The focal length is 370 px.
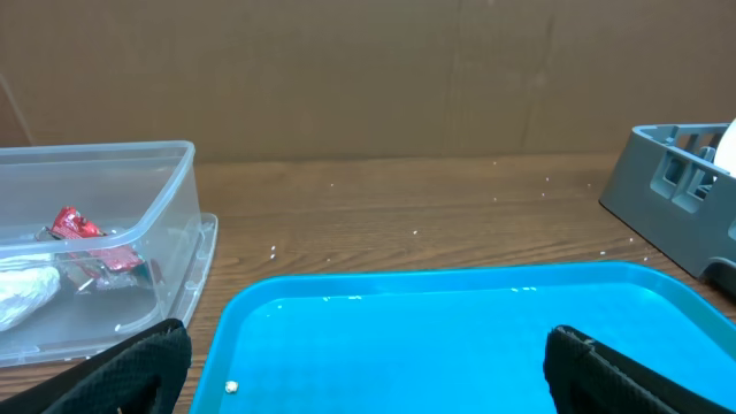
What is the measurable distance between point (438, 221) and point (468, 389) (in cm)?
22.6

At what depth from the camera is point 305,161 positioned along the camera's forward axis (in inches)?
23.89

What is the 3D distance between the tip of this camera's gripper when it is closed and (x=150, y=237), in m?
0.220

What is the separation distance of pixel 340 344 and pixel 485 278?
0.491 ft

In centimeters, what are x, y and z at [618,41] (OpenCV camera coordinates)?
(38.4, -25.6, 56.9)

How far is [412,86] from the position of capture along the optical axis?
0.570 metres

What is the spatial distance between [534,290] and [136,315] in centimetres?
35.1

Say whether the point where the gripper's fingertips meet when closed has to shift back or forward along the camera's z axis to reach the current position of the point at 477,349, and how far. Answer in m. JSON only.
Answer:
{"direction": "forward", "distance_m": 0.192}

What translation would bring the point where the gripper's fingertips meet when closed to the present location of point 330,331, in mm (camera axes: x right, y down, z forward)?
(-30, 66, 206)

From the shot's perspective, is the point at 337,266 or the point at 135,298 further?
the point at 337,266

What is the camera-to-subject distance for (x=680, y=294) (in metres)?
0.331

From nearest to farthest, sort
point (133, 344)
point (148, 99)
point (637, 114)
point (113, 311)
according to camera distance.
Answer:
1. point (133, 344)
2. point (113, 311)
3. point (148, 99)
4. point (637, 114)

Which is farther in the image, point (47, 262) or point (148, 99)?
point (148, 99)

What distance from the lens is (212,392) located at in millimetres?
244

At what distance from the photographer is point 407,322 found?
31.1 cm

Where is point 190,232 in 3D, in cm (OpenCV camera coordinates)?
(-17.6, 2.4, 36.6)

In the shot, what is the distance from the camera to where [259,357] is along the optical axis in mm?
278

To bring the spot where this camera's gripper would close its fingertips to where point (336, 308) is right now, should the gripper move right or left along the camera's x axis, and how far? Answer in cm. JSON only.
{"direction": "left", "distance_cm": 2.7}

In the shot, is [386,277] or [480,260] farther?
[480,260]

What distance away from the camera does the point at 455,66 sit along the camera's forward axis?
0.561 metres

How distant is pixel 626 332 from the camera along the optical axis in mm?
304

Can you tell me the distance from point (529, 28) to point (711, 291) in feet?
1.327

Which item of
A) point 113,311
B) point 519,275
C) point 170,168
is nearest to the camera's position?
point 113,311

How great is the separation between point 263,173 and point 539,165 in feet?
1.441

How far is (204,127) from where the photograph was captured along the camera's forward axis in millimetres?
569

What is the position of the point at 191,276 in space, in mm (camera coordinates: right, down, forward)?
(-170, 65, 356)

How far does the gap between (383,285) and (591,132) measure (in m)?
0.519
